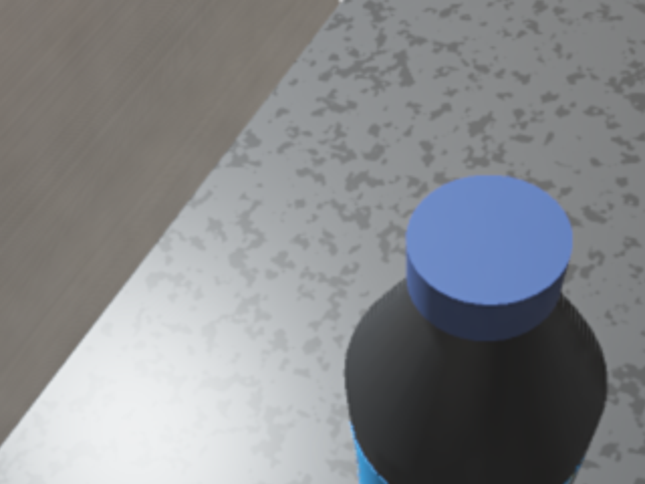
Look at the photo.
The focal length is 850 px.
What's the camera's distance to the point at (502,130)?
1: 683 mm
2: 248 mm
3: 412 mm
3
What distance is there between the point at (500,452) and the bottle near (472,396)?
1: 35 mm
2: 16 mm
2
Between the point at (119,31) and the point at (430,245), what's the distance?
1: 413 mm
2: 1061 mm
3: 258 mm
4: 662 mm
4
